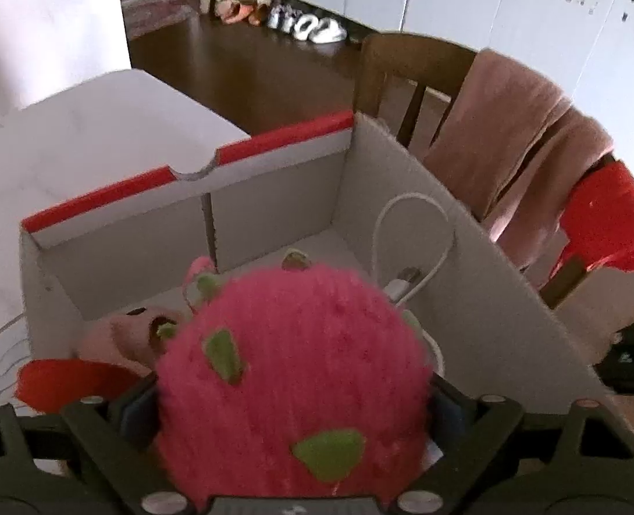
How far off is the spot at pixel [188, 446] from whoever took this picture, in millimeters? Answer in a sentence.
Seen from the camera, the spot at pixel [188, 446] lies at a depth of 104 millimeters.
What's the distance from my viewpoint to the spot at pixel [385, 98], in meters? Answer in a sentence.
In camera coordinates, the spot at pixel [385, 98] has a depth of 0.642 meters.
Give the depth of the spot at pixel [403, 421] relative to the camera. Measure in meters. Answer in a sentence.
Relative to the camera, the spot at pixel [403, 421] sits at a depth of 0.110 meters.
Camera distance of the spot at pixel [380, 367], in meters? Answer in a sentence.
From the viewpoint of this photo, the spot at pixel [380, 367] is 0.114 meters away.
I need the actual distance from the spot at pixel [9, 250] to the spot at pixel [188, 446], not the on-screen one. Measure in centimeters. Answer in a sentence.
Between the spot at pixel [9, 250] and the spot at pixel [188, 446], the distance is 30.3 centimeters.
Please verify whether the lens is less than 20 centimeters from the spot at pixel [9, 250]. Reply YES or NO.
NO
